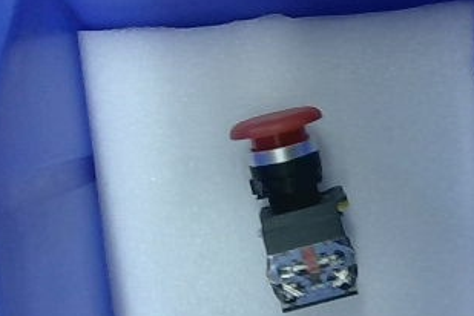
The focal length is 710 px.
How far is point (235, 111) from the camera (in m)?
0.31
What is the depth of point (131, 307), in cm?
31.8
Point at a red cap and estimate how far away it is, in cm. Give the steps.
Location: (273, 129)
Endpoints: (232, 139), (312, 121)
Span in pixels = √((312 - 232)² + (139 - 121)²) = 82 px
Actual span ≈ 3.2 cm
Depth = focal length × actual span / span in pixels = 710 × 3.2 / 82 = 27.7 cm
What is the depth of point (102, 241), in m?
0.31
